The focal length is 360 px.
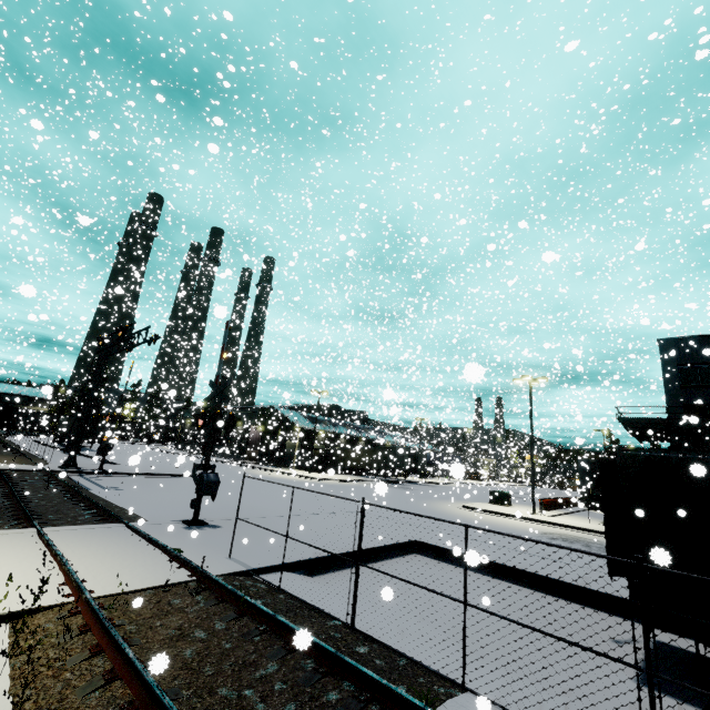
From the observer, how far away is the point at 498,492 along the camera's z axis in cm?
2952

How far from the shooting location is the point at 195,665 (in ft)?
15.2

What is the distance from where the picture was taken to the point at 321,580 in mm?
9383

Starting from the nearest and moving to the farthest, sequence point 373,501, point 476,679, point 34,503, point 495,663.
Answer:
1. point 476,679
2. point 495,663
3. point 34,503
4. point 373,501

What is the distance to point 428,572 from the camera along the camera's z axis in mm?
11031

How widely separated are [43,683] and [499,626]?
8.03 metres

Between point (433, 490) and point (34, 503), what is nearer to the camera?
point (34, 503)

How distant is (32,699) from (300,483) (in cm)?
2983

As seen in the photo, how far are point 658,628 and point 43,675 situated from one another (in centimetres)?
1230

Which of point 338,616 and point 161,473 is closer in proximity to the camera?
point 338,616

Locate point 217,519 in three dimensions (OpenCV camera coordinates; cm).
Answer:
(-498, 599, 1290)

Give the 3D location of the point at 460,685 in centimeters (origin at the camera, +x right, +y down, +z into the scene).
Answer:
(146, 454, 489)

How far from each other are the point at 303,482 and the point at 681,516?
103 feet

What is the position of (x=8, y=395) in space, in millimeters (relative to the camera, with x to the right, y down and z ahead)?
(-74402, 8690, 76188)

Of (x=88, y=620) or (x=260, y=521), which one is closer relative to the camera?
(x=88, y=620)

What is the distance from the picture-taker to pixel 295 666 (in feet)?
15.8

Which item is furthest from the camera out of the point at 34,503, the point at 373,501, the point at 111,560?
the point at 373,501

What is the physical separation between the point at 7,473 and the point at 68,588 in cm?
1902

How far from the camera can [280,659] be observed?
4.94 m

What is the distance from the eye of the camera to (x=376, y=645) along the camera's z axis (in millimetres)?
5754

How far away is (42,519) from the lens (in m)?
11.0

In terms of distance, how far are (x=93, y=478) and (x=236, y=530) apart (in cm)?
1568

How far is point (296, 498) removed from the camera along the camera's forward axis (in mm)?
22484
